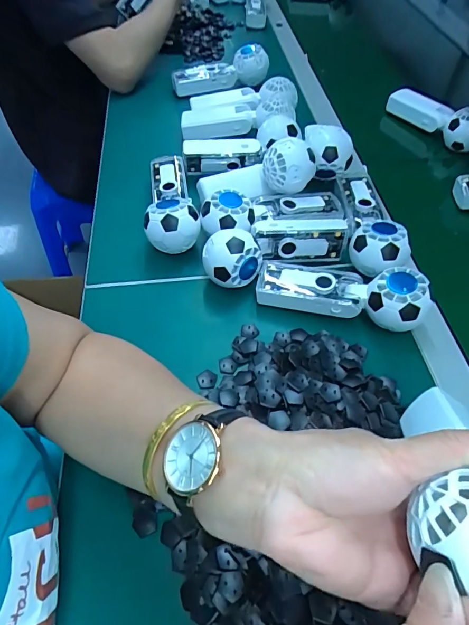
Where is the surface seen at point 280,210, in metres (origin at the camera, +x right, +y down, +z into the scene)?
(0.056, -0.124, 0.471)

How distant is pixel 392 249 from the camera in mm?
406

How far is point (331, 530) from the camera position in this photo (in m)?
0.171

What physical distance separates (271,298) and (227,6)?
3.614ft

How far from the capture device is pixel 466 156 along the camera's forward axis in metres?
0.618

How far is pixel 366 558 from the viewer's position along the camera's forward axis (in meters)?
0.176

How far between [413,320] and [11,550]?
1.151 feet

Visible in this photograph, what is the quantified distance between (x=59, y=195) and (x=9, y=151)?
0.143m

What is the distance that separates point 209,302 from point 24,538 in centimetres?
28.2

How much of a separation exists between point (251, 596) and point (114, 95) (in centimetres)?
76.4

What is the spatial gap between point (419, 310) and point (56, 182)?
3.002 feet

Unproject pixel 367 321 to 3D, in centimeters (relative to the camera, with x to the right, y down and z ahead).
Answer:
(14.0, 0.9, 40.7)

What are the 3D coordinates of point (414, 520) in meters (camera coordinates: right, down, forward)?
(0.080, 0.093, 0.173)

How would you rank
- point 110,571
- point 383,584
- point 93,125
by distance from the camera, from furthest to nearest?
point 93,125
point 110,571
point 383,584

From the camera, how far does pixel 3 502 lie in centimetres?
19.5

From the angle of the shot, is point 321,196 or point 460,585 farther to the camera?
point 321,196

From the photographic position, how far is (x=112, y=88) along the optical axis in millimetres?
682

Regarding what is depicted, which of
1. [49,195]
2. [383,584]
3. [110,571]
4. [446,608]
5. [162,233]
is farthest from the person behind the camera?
[49,195]

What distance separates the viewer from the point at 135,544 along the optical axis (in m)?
0.294

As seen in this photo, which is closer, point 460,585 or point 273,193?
point 460,585

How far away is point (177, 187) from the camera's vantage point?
1.626ft

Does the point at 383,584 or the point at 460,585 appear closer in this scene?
the point at 460,585

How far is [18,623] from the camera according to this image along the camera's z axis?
0.634 ft
